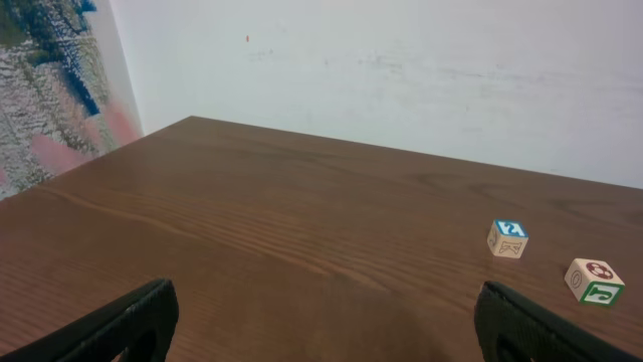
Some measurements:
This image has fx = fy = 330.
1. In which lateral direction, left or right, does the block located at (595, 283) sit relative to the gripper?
Right
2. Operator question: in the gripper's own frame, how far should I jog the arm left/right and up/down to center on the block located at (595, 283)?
25.2 centimeters right and 14.4 centimeters down
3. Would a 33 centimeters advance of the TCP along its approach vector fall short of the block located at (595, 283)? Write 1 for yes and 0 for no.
0
